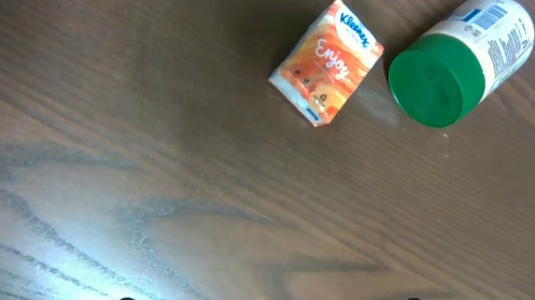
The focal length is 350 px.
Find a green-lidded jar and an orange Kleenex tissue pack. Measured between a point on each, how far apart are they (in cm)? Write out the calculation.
Green-lidded jar: pixel (456, 63), depth ≈ 23.2 cm
Orange Kleenex tissue pack: pixel (331, 60), depth ≈ 23.9 cm
Gap across the image ≈ 8.3 cm
Depth gap = 23.9 - 23.2 = 0.7 cm
Straight-line distance = √(gap across the image² + depth gap²) = √(8.3² + 0.7²) = 8.3 cm
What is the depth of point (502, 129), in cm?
32.7
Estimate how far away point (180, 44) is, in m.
0.239
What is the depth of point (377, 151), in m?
0.289
